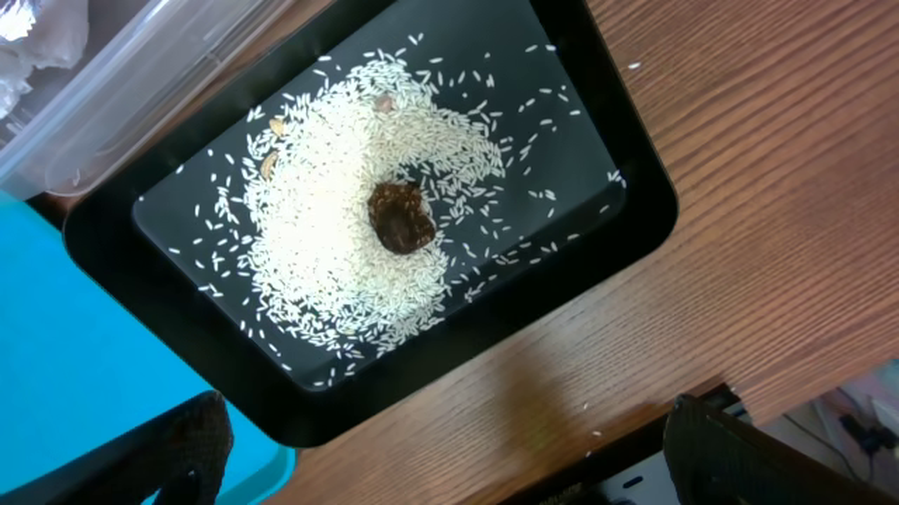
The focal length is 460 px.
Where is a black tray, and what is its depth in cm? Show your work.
Pixel: (590, 126)
Opposite edges: (152, 329), (609, 58)
Apparent size = sqrt((609 - 152)^2 + (329 - 58)^2) = 531 px
True size ≈ 27.3 cm
Depth = focal length * true size / apparent size = 460 * 27.3 / 531 = 23.6 cm
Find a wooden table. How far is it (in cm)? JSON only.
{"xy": [787, 281], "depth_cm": 31.0}
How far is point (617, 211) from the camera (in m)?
0.28
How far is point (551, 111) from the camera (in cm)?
25.3
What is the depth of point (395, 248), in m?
0.25
